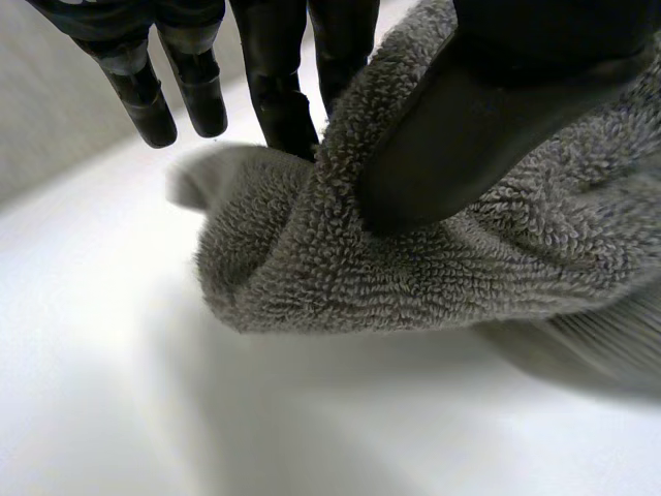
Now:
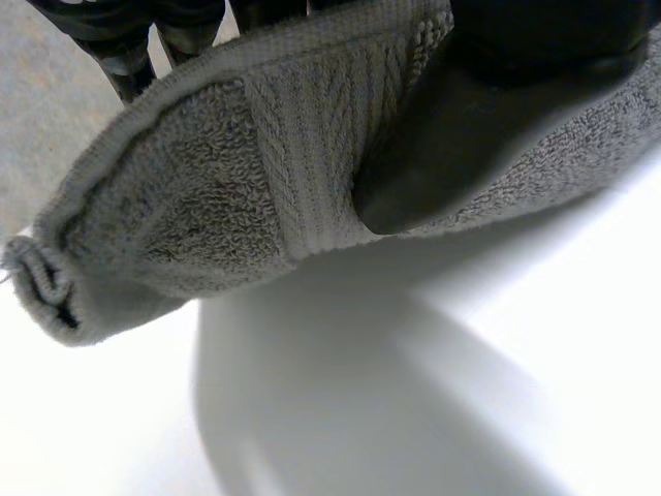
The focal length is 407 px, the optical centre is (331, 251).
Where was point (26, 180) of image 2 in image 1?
out of view
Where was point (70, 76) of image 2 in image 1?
out of view
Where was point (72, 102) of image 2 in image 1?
out of view
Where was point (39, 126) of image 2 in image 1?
out of view
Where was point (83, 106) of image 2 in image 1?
out of view
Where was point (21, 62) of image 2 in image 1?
out of view
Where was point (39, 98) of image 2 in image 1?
out of view
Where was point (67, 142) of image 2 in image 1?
out of view
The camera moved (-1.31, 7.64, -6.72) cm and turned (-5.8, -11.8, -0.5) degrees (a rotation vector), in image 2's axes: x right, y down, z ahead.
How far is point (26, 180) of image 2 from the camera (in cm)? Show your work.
Match in image 1: out of view, so can't triangulate
Depth ≈ 59.3 cm
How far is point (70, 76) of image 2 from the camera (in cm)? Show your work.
Match in image 1: out of view, so can't triangulate
Depth ≈ 56.7 cm
